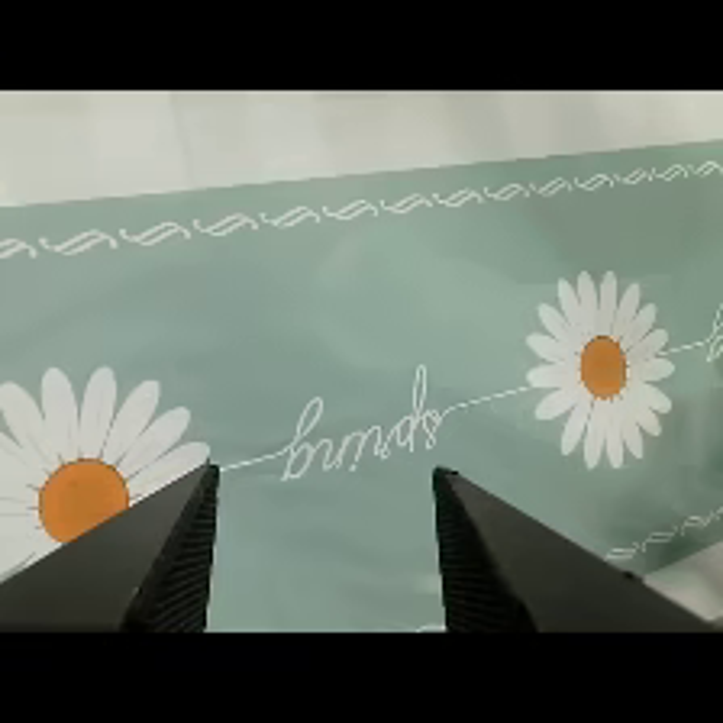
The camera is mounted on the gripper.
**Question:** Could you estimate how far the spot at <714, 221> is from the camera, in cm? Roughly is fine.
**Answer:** About 53 centimeters

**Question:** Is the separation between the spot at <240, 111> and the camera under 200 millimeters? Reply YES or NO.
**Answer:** NO

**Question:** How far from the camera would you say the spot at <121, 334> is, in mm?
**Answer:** About 348 millimeters

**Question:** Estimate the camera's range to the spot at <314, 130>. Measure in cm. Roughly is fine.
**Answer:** About 40 centimeters

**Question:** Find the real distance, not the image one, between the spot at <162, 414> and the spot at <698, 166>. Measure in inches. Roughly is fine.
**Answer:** About 16 inches

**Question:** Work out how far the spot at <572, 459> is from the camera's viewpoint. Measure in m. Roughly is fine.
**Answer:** About 0.46 meters

